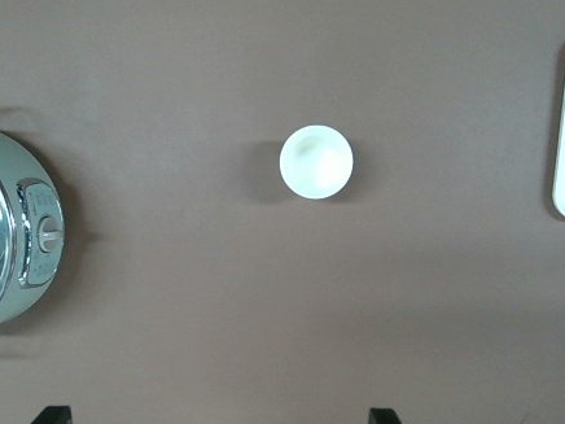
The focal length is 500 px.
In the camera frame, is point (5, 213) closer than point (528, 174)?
Yes

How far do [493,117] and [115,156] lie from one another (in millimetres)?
460

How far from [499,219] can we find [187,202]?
1.257 ft

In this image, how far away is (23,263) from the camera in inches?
20.18

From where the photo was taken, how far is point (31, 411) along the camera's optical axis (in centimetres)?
63.5

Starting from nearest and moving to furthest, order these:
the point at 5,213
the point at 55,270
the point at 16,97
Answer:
the point at 5,213, the point at 55,270, the point at 16,97

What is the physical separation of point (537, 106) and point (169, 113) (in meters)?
0.441

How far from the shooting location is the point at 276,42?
617 mm

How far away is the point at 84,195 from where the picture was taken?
0.623m

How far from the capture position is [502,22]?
61.7 centimetres

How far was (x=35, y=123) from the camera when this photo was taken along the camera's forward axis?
2.030 feet

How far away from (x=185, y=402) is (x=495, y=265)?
429mm

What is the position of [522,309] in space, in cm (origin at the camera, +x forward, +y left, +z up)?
(63.2, -29.7, -12.1)

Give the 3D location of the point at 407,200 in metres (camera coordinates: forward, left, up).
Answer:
(0.625, -0.151, 0.013)

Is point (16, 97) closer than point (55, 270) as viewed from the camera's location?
No

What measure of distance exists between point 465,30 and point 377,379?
43.6 cm

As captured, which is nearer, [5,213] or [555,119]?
[5,213]

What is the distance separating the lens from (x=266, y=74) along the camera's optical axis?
618 millimetres

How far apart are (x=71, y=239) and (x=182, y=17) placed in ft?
1.007

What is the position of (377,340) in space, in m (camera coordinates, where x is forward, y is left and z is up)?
(0.633, -0.119, -0.163)

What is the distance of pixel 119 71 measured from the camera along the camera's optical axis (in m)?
0.617

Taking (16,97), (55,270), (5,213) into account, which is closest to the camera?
(5,213)

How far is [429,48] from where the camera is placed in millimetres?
618
